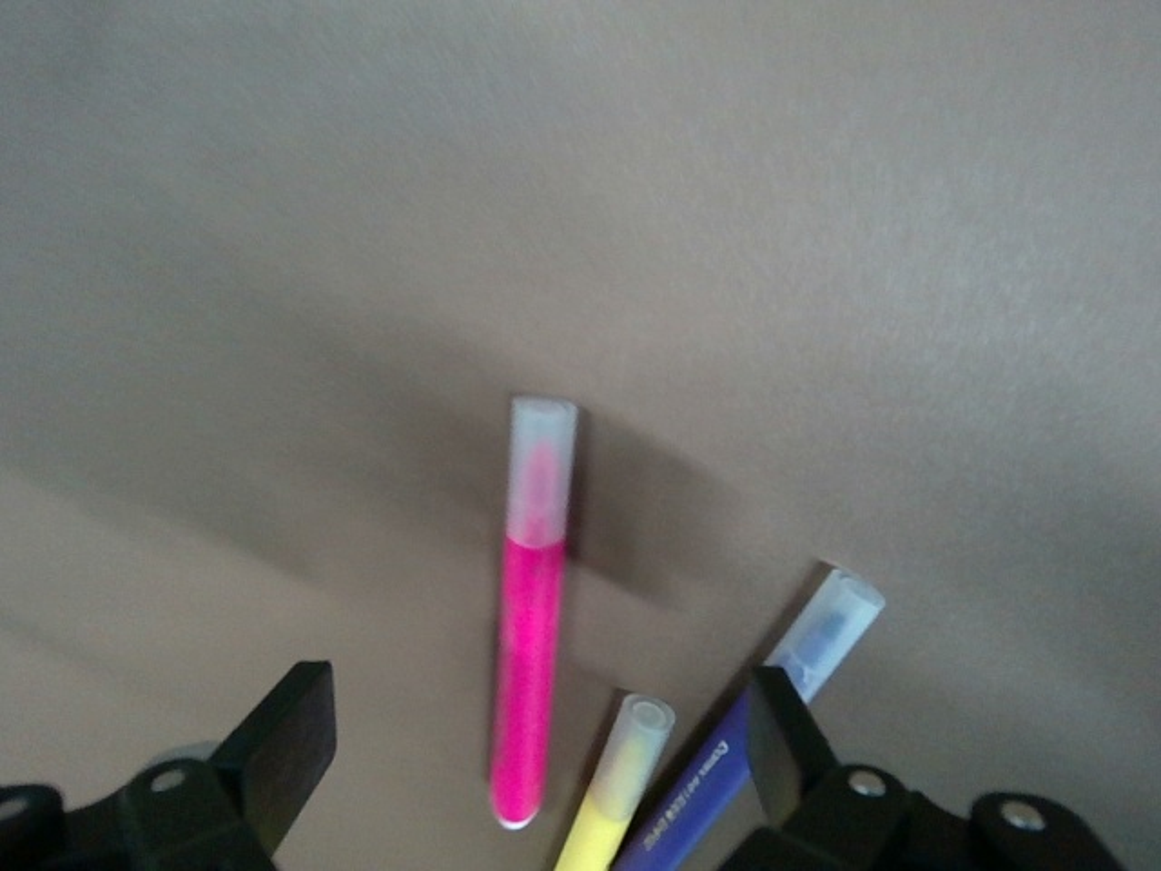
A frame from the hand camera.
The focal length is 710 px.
Query: Estimate the pink marker @ (528, 636)'s real width, not how big it looks in the image.
Options: 3.1 cm | 11.0 cm | 1.6 cm | 5.8 cm
Result: 1.6 cm
Query: Looking at this photo, what's the depth of the pink marker @ (528, 636)?
Options: 11.4 cm | 32.3 cm | 54.3 cm | 19.2 cm
Result: 19.2 cm
